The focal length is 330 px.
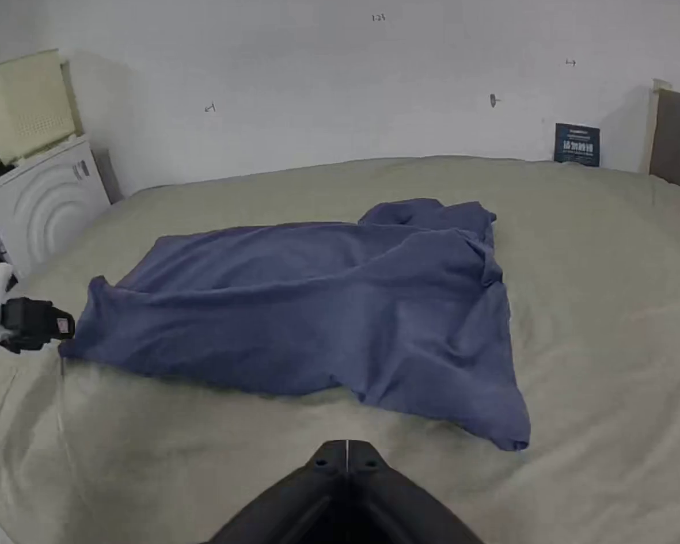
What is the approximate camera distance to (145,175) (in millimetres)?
1272

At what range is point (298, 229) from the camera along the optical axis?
53.0cm

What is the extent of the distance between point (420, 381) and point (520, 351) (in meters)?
0.12

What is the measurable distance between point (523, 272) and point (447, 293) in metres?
0.15

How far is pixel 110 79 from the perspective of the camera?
1.04 metres

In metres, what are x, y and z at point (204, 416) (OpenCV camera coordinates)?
(-0.128, 0.131, 0.267)

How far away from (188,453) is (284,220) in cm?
47.0

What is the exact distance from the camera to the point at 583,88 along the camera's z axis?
0.77m

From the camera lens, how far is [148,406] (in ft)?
0.92

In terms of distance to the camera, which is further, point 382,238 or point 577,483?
point 382,238

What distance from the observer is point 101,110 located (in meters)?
1.12

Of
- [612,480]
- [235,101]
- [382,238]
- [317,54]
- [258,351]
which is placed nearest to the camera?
[612,480]

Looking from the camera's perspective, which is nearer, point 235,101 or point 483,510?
point 483,510

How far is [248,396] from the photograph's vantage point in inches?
11.21

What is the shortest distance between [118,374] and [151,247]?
37.9cm

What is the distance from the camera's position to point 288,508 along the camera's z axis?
0.06 meters

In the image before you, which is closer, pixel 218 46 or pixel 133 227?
pixel 133 227

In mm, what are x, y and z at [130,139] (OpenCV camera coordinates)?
(-916, -601, 1184)

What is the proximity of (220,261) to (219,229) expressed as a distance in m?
0.14

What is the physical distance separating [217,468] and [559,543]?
10.44 inches

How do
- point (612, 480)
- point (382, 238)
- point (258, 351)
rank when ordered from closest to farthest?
point (612, 480)
point (258, 351)
point (382, 238)

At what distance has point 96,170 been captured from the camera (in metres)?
1.15

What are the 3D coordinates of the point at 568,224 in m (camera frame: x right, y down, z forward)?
(0.401, -0.093, 0.484)
